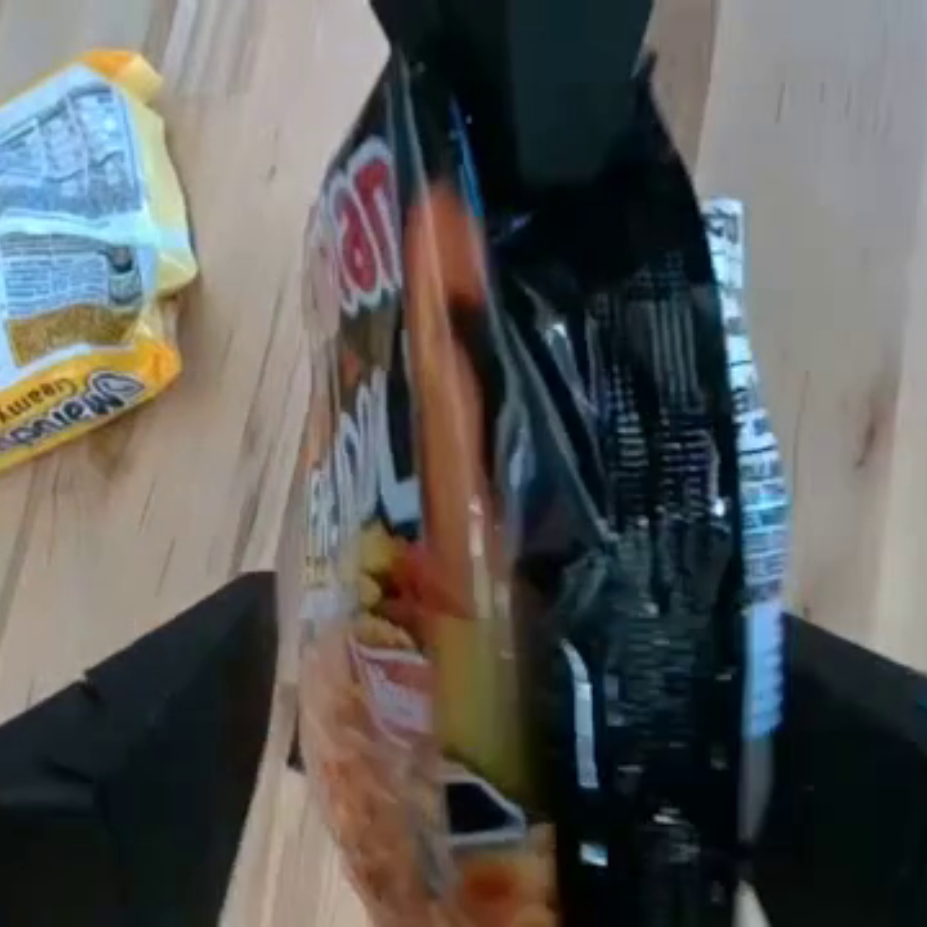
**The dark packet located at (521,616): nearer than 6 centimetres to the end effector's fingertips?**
Yes.

